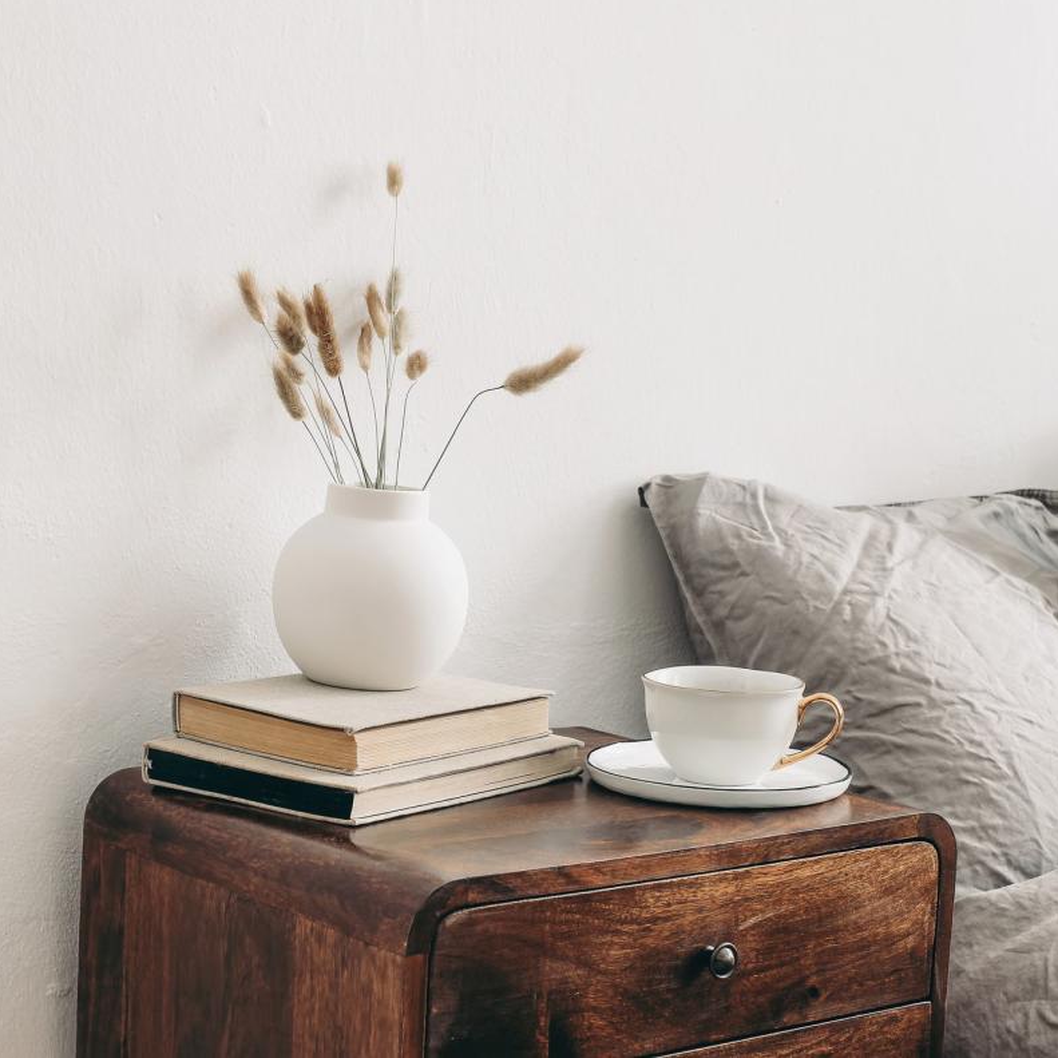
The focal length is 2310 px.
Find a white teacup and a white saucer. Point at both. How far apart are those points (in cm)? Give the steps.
White teacup: at (729, 721), depth ≈ 129.9 cm
White saucer: at (672, 789), depth ≈ 130.9 cm
Offset in the image plane ≈ 5.1 cm
Depth offset = 130.9 − 129.9 = 1.0 cm
Distance = √(offset in the image plane² + depth offset²) = √(5.1² + 1.0²) = 5.2 cm
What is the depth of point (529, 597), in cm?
159.0
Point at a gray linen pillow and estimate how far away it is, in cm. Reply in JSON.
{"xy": [931, 674], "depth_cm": 151.0}
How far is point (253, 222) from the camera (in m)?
1.437
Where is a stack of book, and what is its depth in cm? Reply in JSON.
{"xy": [357, 748], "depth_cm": 124.0}
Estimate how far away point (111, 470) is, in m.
1.391
